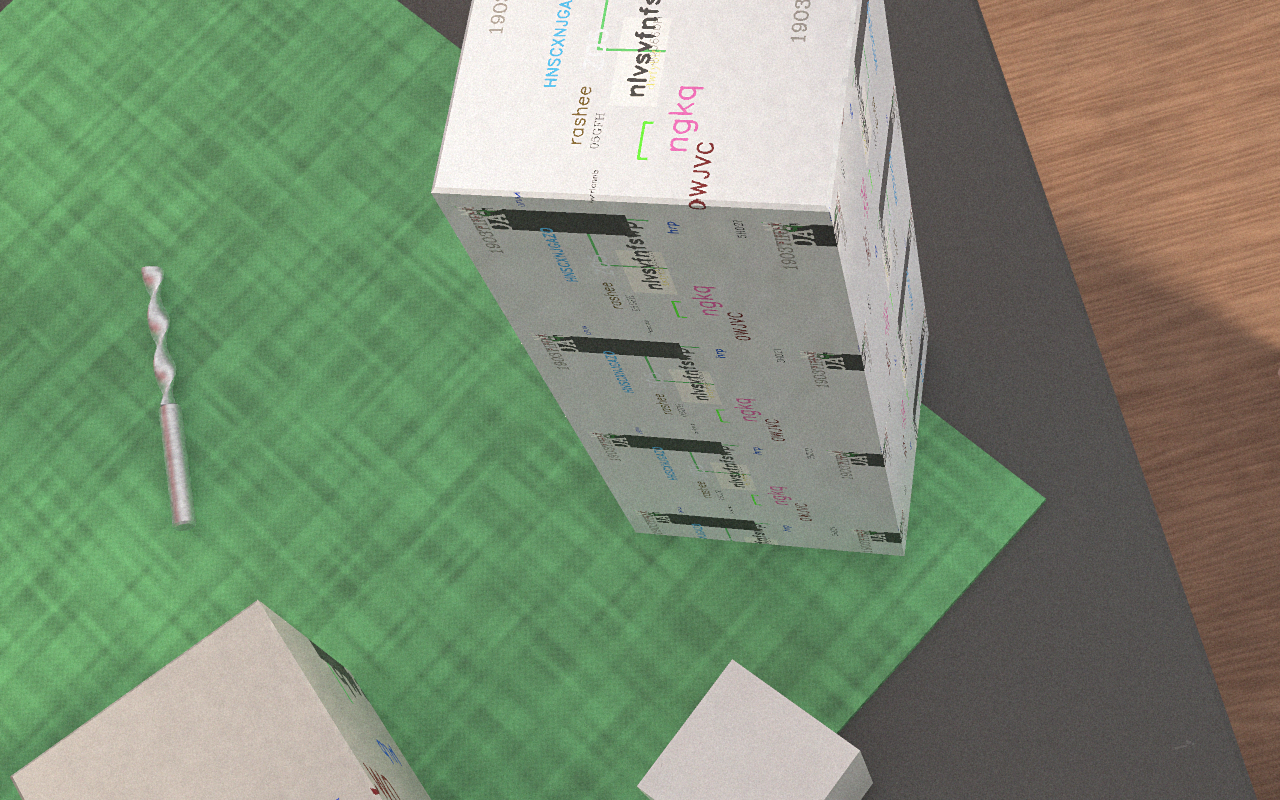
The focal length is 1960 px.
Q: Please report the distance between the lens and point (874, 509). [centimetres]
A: 47.7
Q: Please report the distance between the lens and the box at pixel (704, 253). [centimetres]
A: 35.7
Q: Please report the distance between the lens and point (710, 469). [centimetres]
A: 46.8
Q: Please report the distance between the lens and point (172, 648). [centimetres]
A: 53.9
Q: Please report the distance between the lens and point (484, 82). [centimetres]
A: 35.6
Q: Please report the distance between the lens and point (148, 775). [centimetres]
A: 45.1
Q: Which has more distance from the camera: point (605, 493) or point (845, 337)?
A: point (605, 493)
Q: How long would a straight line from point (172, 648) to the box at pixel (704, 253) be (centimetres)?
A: 24.9
